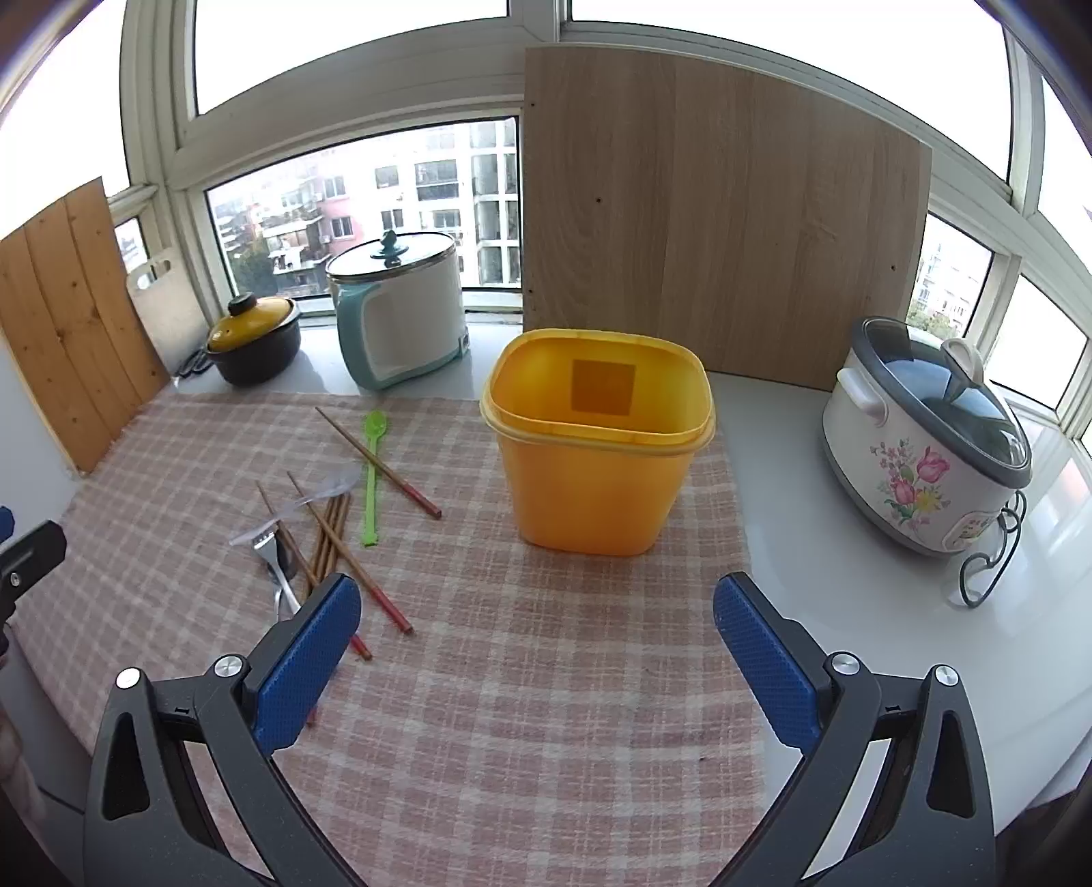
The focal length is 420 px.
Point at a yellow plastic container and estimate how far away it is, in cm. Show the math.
Position in the image: (559, 389)
Opposite edges: (587, 553), (604, 332)
Span in the image = √((604 − 587)² + (553 − 332)²) = 222 px
True span ≈ 16.9 cm
Depth = focal length × true span / span in the image = 420 × 16.9 / 222 = 32.0 cm
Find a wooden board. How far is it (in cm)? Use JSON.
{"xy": [722, 211], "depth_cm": 39.7}
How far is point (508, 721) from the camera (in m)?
0.236
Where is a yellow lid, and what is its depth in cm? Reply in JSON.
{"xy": [252, 315], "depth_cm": 48.4}
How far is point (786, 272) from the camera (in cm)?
42.0
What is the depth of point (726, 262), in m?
0.432
